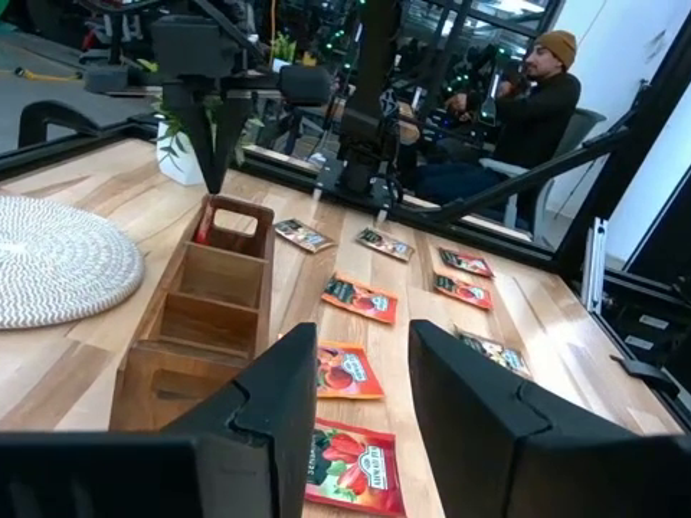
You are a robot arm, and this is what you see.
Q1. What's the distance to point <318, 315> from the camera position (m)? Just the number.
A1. 0.437

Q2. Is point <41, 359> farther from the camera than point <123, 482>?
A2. yes

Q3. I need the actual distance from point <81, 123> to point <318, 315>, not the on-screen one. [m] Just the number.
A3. 0.451

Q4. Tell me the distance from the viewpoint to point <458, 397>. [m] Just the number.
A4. 0.077

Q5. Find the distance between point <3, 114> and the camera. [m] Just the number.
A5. 2.935

